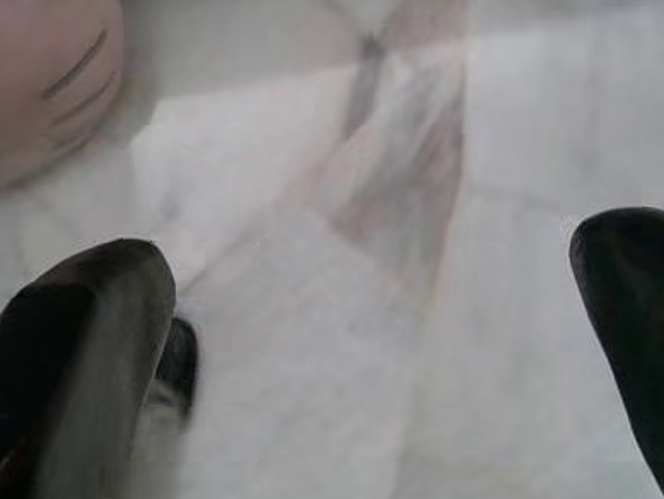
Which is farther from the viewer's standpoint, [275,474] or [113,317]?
[275,474]

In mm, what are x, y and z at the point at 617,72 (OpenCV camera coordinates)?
(281, -177, 700)

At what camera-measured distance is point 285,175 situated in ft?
2.12

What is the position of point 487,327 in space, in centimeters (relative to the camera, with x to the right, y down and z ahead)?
(14.6, 7.2, 67.9)

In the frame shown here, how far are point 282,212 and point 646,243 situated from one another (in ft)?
1.86

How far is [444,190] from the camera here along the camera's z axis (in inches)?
26.52

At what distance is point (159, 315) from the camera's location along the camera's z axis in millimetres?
98

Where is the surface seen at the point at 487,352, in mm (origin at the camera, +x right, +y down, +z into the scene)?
(139, 92, 647)

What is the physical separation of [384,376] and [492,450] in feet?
0.40

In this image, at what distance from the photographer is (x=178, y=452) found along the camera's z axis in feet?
2.05

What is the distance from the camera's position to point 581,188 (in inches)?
27.34

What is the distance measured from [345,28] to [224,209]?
0.21 meters

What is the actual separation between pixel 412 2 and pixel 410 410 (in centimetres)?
38.8

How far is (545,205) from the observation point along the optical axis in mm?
690

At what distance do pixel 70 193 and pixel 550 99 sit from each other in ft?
1.54

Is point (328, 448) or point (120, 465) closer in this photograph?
point (120, 465)

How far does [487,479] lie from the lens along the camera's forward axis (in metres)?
0.66

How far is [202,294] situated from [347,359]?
147 millimetres

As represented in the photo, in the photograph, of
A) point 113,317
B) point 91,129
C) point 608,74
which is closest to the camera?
point 113,317

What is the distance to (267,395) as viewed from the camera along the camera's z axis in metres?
0.64

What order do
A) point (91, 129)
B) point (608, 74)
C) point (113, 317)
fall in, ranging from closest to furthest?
point (113, 317)
point (91, 129)
point (608, 74)

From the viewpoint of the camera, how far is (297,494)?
25.35 inches
